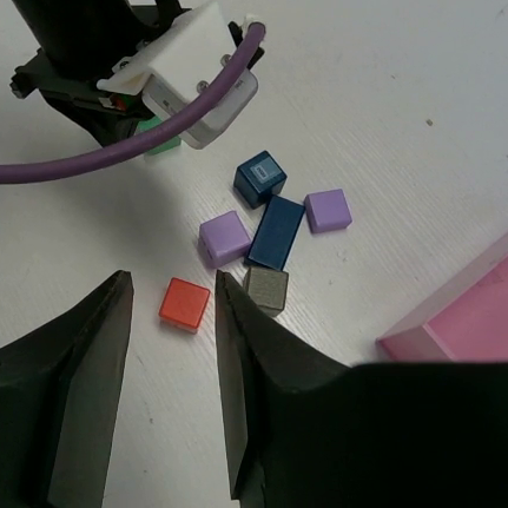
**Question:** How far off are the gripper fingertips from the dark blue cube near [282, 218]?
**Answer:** 23.0 cm

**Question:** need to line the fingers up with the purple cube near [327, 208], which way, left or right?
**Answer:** right

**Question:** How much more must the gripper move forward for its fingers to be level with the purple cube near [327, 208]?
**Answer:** 16.6 cm

